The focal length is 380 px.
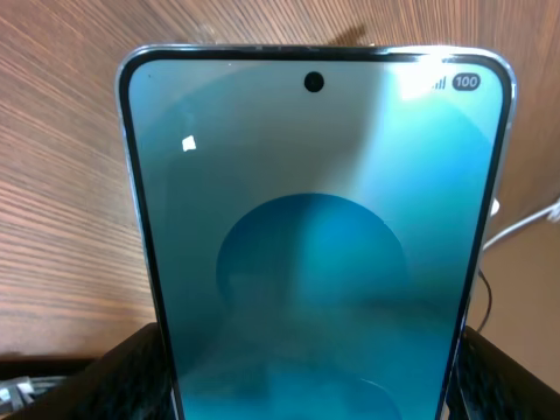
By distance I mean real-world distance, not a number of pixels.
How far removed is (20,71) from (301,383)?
0.171 metres

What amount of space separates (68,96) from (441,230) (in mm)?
182

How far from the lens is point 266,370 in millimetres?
92

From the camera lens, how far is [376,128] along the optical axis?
67mm

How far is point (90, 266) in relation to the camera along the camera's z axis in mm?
305

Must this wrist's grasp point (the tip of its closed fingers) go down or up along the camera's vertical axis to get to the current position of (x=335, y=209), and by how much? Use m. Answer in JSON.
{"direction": "up", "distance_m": 0.034}

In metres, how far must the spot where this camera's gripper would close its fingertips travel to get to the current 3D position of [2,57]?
0.167

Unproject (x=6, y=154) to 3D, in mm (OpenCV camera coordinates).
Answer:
(-136, -28, 198)

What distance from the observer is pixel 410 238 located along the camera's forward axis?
0.075 m

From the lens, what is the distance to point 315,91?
0.066 m

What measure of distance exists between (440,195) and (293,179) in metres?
0.029

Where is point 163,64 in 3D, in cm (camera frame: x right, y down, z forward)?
(-2.0, -2.6, 6.8)

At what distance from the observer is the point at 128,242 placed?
297mm

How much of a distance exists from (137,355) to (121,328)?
38.1cm

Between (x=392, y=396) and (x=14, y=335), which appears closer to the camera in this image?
(x=392, y=396)

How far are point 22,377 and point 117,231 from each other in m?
0.244

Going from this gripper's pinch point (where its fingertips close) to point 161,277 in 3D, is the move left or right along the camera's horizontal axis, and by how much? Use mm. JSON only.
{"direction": "left", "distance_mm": 32}

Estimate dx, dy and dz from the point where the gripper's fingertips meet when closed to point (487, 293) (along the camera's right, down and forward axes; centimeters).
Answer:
(46.4, 15.6, 72.6)

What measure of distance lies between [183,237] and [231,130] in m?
0.025

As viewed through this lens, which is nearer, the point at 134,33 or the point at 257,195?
the point at 257,195

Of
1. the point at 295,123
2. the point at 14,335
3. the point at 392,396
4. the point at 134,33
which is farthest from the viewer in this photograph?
the point at 14,335

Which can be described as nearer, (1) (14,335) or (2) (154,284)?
(2) (154,284)

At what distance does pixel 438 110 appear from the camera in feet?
0.213

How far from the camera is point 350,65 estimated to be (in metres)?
0.064

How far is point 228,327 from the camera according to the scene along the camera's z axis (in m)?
0.088

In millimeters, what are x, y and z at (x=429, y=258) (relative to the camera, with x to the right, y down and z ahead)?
(31, 10, 76)

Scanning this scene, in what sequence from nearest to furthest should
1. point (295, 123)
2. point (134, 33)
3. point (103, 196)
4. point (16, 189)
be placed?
point (295, 123) → point (134, 33) → point (16, 189) → point (103, 196)
